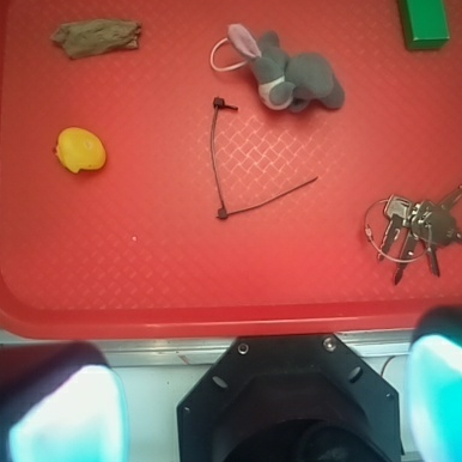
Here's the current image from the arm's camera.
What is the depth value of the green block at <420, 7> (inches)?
approx. 11.7 inches
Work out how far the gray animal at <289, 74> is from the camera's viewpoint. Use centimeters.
approx. 25.9 centimeters
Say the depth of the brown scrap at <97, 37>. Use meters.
approx. 0.287 meters
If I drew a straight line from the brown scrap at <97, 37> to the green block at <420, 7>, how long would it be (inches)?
approx. 9.8 inches
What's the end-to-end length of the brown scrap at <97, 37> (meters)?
approx. 0.068 meters
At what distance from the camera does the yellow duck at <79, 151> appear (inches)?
approx. 10.7 inches
